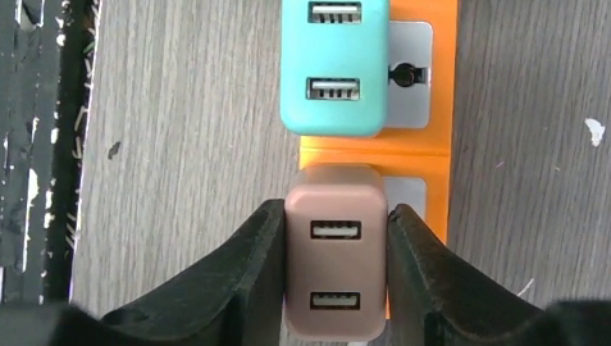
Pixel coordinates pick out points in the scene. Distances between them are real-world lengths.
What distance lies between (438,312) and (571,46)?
157mm

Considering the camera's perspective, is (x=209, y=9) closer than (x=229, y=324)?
No

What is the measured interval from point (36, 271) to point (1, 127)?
5.8cm

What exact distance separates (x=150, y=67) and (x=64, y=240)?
77mm

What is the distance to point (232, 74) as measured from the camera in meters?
0.21

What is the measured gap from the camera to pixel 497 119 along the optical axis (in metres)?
0.20

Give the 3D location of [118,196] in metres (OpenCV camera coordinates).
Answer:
(-0.072, 0.009, 0.221)

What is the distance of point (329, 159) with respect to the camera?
17.6 centimetres

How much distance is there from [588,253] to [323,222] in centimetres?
12.4

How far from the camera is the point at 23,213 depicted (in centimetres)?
22.6

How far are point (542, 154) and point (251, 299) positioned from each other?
5.93 inches

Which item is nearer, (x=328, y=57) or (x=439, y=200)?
(x=328, y=57)

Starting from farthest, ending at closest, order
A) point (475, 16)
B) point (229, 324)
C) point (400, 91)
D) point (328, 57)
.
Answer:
point (475, 16)
point (400, 91)
point (328, 57)
point (229, 324)

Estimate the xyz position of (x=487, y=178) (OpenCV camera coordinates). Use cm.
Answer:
(6.8, 0.2, 20.4)

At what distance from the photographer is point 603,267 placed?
0.20 metres

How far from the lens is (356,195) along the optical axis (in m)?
0.13

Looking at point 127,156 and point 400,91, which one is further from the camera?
point 127,156

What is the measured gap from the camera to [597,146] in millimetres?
198

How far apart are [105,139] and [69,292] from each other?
0.06 metres

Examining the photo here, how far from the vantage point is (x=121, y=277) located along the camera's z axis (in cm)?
22.5

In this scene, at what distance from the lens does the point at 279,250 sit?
12.5 centimetres

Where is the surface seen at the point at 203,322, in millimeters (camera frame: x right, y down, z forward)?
(-13, 19, 72)

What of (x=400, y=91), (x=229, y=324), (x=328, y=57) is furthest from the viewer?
(x=400, y=91)
